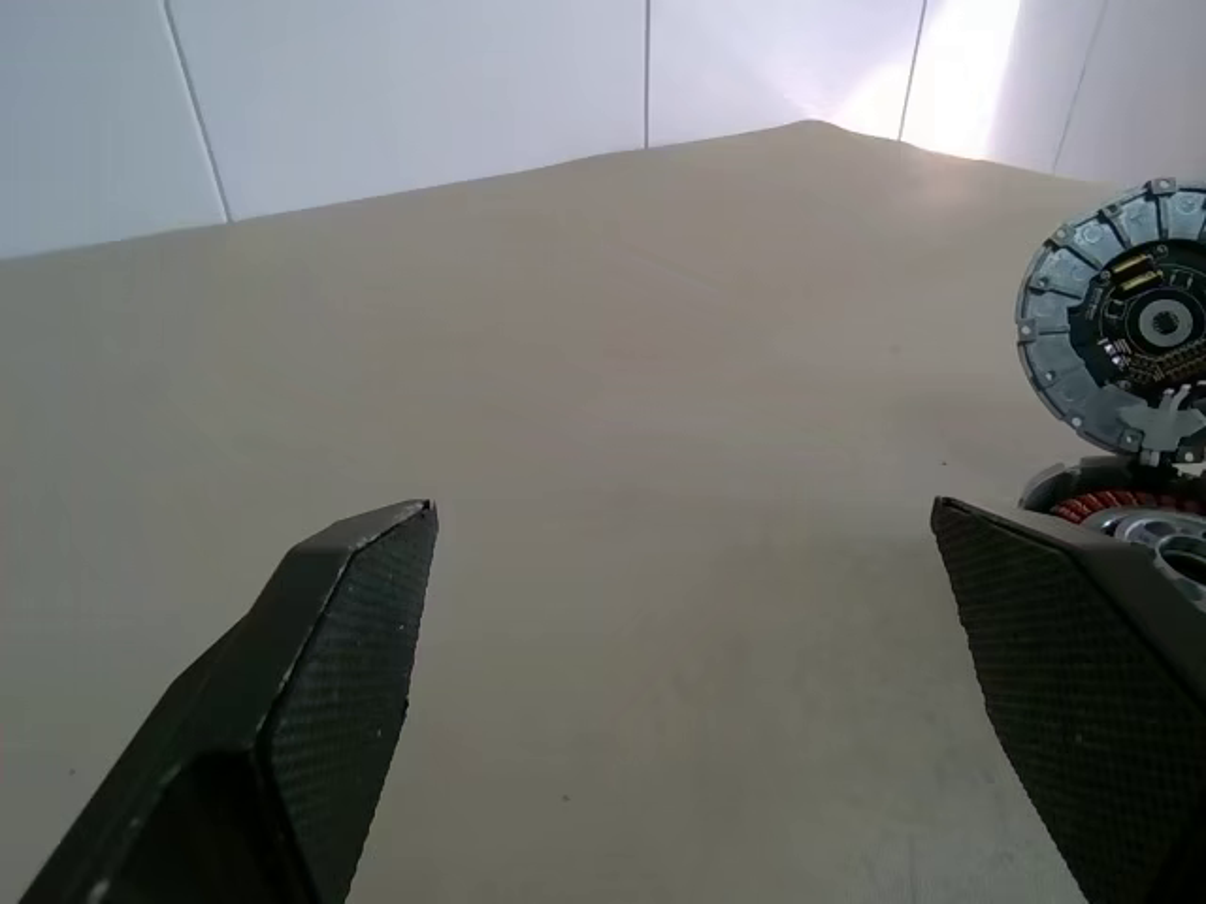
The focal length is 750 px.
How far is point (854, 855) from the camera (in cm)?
16.0
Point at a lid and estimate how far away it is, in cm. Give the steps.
Position in the image: (1112, 300)
Opposite edges: (1110, 202), (1110, 449)
Apparent size = 449 - 202 = 247 px
Actual size ≈ 6.8 cm
Distance from the camera = focal length × actual size / apparent size = 750 × 6.8 / 247 = 20.6 cm
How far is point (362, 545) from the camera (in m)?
0.079
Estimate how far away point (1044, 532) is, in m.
0.079
